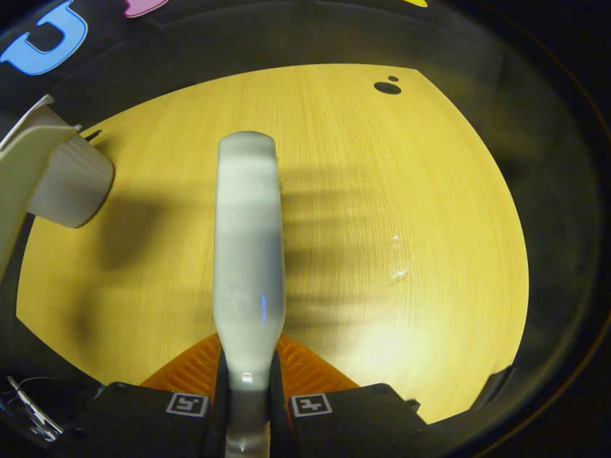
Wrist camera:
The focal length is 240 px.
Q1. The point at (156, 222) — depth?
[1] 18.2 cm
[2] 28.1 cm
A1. [2] 28.1 cm

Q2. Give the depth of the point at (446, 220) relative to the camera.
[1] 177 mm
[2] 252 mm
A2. [2] 252 mm

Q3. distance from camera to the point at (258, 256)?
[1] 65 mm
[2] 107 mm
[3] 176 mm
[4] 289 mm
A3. [2] 107 mm

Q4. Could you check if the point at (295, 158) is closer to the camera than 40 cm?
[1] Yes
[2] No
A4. [1] Yes

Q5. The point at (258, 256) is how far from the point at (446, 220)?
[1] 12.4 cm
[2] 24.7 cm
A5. [2] 24.7 cm

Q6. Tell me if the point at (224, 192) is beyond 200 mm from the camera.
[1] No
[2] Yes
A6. [1] No

